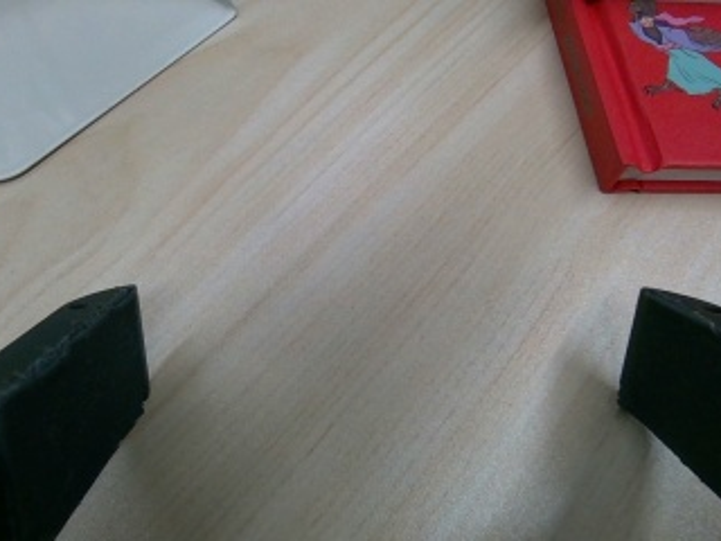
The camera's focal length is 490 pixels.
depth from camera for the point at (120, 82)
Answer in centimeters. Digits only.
13.1
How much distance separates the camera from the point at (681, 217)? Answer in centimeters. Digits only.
11.8
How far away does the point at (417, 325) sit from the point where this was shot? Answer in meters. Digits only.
0.103
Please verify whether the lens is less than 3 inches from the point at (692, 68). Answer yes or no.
No
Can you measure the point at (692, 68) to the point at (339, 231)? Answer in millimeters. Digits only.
99
